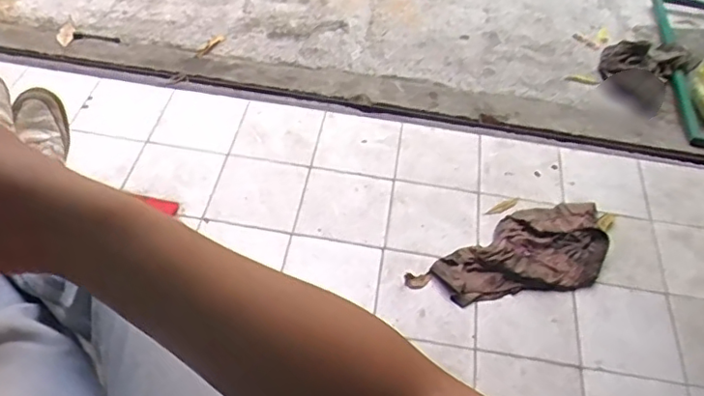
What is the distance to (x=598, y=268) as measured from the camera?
1283mm

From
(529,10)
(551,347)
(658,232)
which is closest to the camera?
(551,347)

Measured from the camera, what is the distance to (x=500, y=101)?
1.752m

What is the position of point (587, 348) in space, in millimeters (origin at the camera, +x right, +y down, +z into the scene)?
(467, 298, 1178)

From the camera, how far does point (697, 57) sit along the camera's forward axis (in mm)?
1928

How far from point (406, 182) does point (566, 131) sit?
0.556m

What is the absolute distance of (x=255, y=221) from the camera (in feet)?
4.339

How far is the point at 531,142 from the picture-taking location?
1.532 m

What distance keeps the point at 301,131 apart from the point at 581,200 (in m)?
0.709

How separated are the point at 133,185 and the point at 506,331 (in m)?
0.882

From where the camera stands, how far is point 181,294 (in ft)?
1.166

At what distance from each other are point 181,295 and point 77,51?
5.348ft

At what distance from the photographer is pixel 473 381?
1118 mm

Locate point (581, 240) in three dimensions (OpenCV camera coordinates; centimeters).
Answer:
(50.8, 9.3, 131.2)

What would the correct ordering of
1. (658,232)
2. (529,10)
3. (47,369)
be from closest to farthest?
1. (47,369)
2. (658,232)
3. (529,10)

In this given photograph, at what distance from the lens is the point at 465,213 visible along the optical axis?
4.450 feet

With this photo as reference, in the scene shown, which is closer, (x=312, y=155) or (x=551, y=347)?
(x=551, y=347)

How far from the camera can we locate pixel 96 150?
135.8 cm

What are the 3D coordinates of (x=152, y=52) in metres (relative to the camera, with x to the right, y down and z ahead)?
(-0.595, -0.434, 1.769)

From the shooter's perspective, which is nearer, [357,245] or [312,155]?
[357,245]

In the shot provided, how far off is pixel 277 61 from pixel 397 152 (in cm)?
55.6

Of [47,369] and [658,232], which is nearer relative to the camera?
[47,369]

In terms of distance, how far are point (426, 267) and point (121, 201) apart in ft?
3.237
